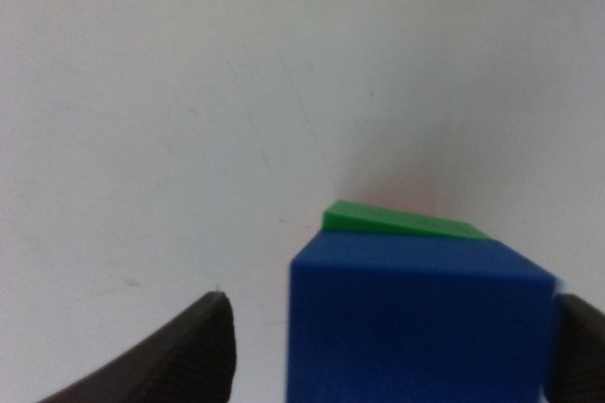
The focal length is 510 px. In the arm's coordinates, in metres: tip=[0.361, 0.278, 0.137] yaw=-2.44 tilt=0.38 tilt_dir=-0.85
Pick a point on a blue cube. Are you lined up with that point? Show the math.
Blue cube: at (420, 326)
Going straight down, the gripper lands at: (381, 331)
Gap right in the image ≈ 0.010 m
Gap up in the image ≈ 0.001 m
Image right, in the arm's axes = (cos(yaw), sin(yaw)) = (cos(-2.44), sin(-2.44)) = (-0.764, -0.645)
Image up, in the arm's axes = (-sin(yaw), cos(yaw)) = (0.645, -0.764)
Move = gap right * image right + gap up * image up = 0.010 * (-0.764, -0.645) + 0.001 * (0.645, -0.764) = (-0.007, -0.007) m
New position = tip + move = (0.361, 0.278) + (-0.007, -0.007) = (0.354, 0.271) m
Distance to move = sqrt((-0.007)^2 + (-0.007)^2) = 0.010 m
Lined up (within 0.02 m)? 0.010 < 0.02, so yes
